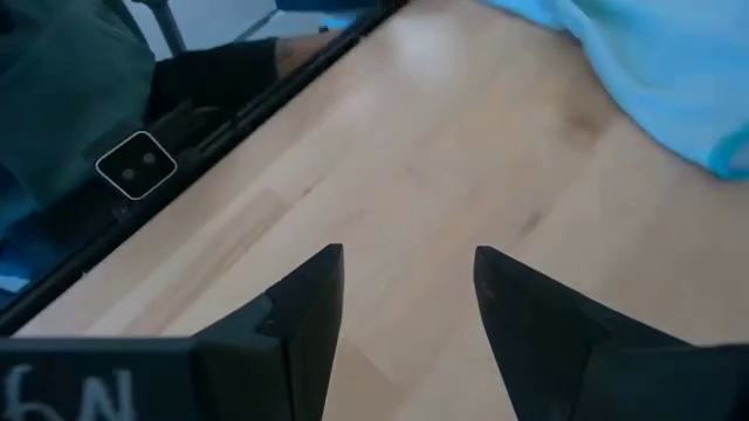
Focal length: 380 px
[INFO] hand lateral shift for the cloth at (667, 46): 20 centimetres right.
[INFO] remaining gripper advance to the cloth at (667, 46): 20 centimetres.
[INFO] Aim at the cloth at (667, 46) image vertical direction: Up.
